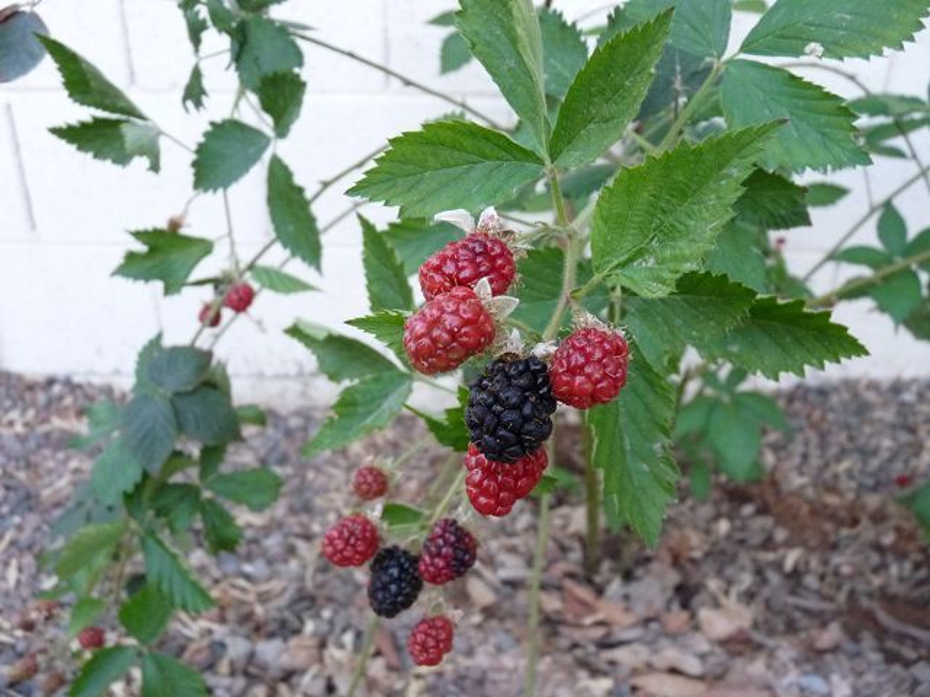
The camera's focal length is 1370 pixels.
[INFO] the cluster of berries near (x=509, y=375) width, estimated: 4.3 cm
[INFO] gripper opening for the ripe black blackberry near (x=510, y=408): 1.9 cm
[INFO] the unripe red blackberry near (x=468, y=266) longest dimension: 2.2 cm
